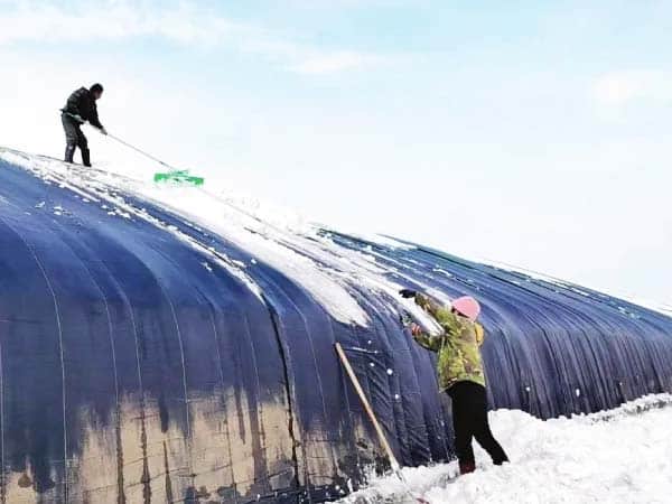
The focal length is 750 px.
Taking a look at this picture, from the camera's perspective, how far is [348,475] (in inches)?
227

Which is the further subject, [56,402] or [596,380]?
[596,380]

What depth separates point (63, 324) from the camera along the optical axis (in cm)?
442

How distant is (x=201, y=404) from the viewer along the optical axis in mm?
4945

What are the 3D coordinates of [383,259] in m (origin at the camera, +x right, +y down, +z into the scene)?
(0.68, 0.10, 10.70)

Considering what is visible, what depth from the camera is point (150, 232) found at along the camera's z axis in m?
6.72

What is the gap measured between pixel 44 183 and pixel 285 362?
357cm

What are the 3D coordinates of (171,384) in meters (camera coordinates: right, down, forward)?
(-1.06, 0.85, 4.83)

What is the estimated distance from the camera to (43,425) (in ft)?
13.5

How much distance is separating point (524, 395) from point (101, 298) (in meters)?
5.77

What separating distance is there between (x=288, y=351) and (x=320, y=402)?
0.48 metres

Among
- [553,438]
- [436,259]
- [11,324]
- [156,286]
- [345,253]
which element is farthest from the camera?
[436,259]

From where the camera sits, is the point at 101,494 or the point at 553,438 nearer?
the point at 101,494

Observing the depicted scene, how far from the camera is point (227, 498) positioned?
4.89 meters

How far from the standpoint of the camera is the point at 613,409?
11141 millimetres

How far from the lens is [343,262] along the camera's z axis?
29.5 feet

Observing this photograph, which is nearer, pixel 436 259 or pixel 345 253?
pixel 345 253

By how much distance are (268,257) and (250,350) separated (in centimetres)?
203

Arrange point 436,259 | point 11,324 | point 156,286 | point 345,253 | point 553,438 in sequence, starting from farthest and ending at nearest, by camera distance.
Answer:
point 436,259, point 345,253, point 553,438, point 156,286, point 11,324

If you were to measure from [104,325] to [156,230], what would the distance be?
2.36m

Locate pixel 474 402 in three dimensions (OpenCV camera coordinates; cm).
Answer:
(109, 119, 590)

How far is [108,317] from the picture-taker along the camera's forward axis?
185 inches

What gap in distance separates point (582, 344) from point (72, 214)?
7.84m
